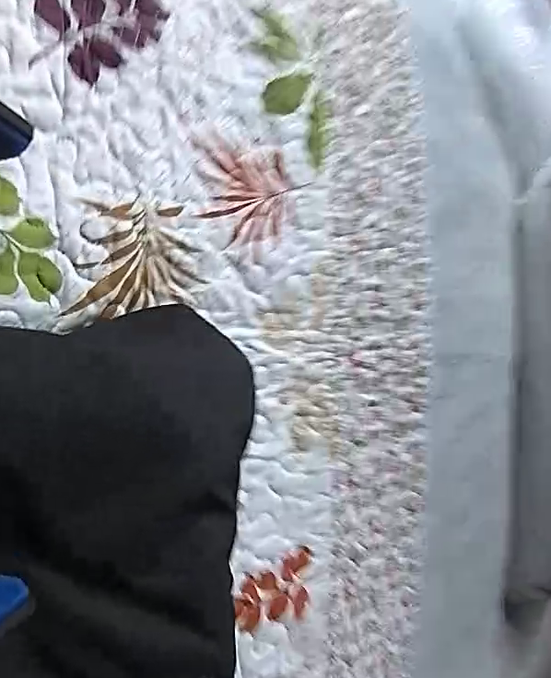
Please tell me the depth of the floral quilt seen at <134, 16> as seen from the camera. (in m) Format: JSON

{"estimate_m": 0.286}

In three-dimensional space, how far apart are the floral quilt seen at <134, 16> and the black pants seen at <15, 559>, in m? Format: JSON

{"estimate_m": 0.292}

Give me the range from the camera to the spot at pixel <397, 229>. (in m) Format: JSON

{"estimate_m": 0.514}

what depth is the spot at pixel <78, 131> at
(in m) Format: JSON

{"estimate_m": 0.264}

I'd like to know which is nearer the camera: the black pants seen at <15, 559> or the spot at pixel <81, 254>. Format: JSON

{"estimate": "black pants seen at <15, 559>"}

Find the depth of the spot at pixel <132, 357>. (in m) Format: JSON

{"estimate_m": 0.199}

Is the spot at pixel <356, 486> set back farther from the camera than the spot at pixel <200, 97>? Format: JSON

{"estimate": true}

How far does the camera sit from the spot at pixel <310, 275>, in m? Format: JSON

{"estimate_m": 0.420}

